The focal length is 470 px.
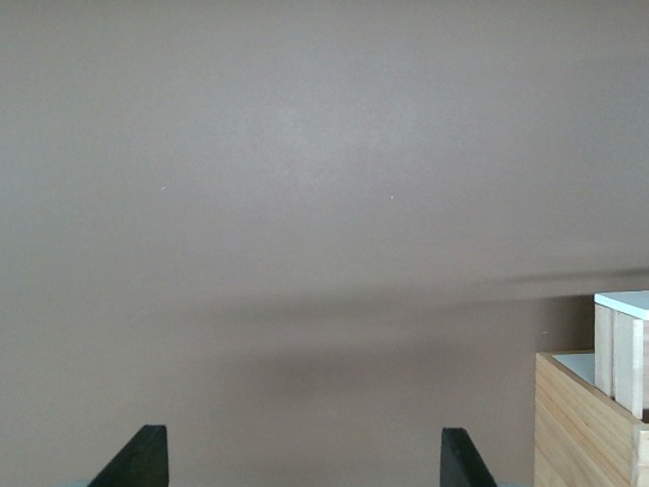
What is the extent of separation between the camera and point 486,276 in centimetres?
56.1

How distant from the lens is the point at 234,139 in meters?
0.549

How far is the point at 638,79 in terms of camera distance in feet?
1.746

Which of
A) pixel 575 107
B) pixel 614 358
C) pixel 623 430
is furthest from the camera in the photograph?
pixel 575 107

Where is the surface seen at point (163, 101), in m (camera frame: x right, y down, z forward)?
(-0.185, -0.164, 0.545)

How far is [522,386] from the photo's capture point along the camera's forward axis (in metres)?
0.573

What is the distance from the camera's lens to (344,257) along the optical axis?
561 mm

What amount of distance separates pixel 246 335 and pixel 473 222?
30.8 centimetres

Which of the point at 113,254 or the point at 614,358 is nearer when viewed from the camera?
the point at 614,358

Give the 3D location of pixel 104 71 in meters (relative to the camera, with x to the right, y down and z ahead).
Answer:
(-0.251, -0.197, 0.543)

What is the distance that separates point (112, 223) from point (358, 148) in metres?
0.307

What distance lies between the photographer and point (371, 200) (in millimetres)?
553

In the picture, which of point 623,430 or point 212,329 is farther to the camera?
point 212,329

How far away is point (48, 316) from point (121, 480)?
541 mm

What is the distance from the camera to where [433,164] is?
54.7 cm

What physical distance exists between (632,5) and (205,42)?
0.484 metres

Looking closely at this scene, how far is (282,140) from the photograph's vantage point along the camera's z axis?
548 millimetres

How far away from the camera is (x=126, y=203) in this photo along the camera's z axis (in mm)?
559

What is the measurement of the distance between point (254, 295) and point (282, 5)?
33.5 centimetres

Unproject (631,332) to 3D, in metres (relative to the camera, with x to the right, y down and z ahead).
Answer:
(0.274, 0.080, 0.402)

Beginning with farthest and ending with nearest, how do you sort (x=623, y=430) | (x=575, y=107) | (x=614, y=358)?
1. (x=575, y=107)
2. (x=614, y=358)
3. (x=623, y=430)

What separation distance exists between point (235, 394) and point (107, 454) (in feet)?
0.618

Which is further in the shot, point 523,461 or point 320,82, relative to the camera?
point 523,461
